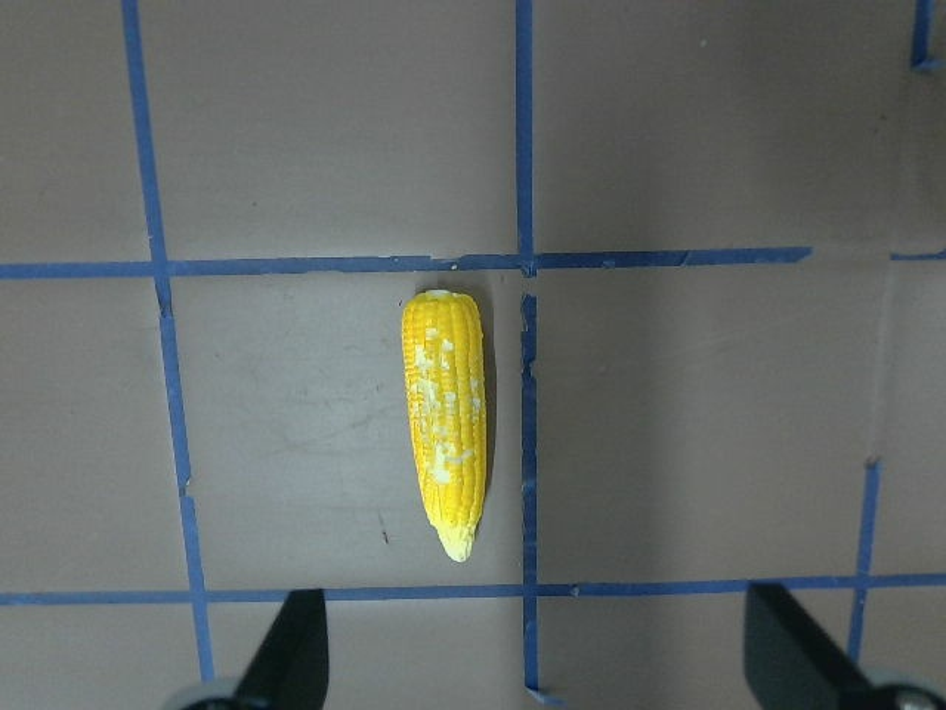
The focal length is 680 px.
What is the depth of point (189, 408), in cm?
46.0
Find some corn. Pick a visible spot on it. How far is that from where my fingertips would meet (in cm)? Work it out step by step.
Where the fingertips would meet: at (529, 603), depth ≈ 16.0 cm
Corn: at (441, 332), depth ≈ 40.7 cm
Ahead = object depth - fingertip depth = 40.7 - 16.0 = 24.7 cm
Right of the fingertips ≈ -3.5 cm
Down from the fingertips ≈ -7.1 cm
Distance = √(ahead² + right² + down²) = √(24.7² + (-3.5)² + (-7.1)²) = 25.9 cm
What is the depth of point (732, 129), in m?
0.42
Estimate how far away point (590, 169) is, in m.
0.42
